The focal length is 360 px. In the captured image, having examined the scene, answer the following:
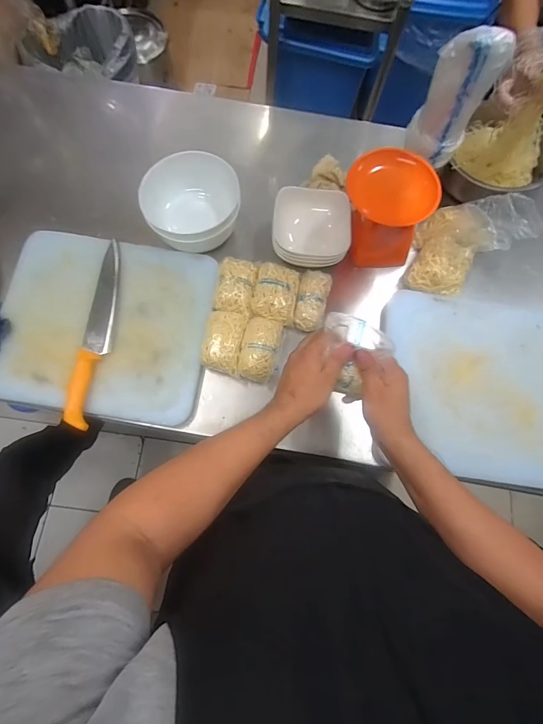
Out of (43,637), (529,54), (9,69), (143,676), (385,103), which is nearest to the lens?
(143,676)

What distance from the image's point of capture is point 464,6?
1.44 metres

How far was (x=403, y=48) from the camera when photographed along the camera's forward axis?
1.60 metres

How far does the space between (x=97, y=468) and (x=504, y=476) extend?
45.90 inches

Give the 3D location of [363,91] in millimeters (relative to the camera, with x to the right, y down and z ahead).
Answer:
(361, -1060, 1412)

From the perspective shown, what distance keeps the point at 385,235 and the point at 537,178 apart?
1.294ft

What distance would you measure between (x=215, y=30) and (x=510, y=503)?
2.83m

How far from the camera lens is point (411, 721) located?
0.18 meters

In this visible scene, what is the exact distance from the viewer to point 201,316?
2.252 feet

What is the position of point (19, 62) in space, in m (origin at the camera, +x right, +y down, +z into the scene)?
(-0.889, -1.056, 1.271)

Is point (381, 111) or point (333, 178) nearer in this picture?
point (333, 178)

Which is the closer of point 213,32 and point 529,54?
point 529,54

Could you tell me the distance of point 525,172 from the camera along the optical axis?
2.502 ft

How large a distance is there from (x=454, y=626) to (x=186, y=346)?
0.56 meters

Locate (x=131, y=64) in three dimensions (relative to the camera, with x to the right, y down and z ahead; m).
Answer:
(-0.528, -1.125, 1.363)

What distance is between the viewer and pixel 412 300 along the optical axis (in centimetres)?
70.6

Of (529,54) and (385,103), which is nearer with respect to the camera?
(529,54)

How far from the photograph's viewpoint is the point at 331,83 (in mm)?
1381

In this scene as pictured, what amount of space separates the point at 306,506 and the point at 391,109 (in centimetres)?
209.4

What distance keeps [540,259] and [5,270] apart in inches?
44.33

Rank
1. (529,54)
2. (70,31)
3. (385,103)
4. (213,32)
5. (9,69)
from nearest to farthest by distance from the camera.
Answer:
1. (529,54)
2. (9,69)
3. (70,31)
4. (385,103)
5. (213,32)

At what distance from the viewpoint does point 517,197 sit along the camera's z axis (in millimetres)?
667

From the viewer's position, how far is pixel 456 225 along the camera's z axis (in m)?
0.69
